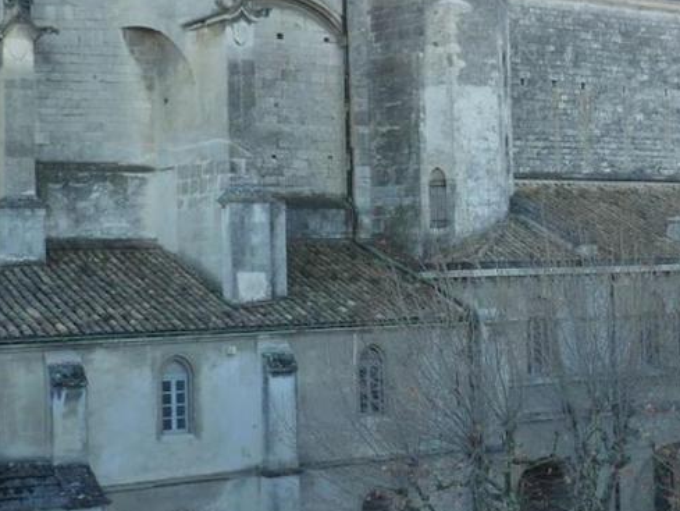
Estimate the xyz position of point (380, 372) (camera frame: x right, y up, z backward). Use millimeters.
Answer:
(795, -2260, -25505)

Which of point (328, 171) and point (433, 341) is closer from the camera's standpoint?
point (433, 341)

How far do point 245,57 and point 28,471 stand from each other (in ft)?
28.9

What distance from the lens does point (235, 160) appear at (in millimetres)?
25655

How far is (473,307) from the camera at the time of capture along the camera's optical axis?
86.2 feet

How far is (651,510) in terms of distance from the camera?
90.7 feet

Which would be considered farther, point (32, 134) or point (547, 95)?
point (547, 95)

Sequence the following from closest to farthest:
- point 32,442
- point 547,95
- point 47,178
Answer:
1. point 32,442
2. point 47,178
3. point 547,95

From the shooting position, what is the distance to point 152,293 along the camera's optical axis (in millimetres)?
24827

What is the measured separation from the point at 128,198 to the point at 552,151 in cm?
1063

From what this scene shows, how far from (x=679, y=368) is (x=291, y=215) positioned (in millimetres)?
9576

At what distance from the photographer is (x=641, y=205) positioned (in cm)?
3154

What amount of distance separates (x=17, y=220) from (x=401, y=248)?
27.5 ft

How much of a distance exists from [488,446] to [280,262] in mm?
5424

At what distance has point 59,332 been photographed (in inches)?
891

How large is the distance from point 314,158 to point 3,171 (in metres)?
7.15

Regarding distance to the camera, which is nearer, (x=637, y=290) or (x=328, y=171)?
(x=637, y=290)

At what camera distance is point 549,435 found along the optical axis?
2667cm

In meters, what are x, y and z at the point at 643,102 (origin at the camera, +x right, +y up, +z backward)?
(7.93, 4.01, -33.58)

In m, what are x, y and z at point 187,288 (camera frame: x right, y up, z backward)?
(-2.85, -0.62, -25.24)

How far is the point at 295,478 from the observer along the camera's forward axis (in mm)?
24037

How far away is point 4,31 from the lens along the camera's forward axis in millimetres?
25281

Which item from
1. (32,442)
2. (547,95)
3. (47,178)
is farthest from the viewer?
(547,95)
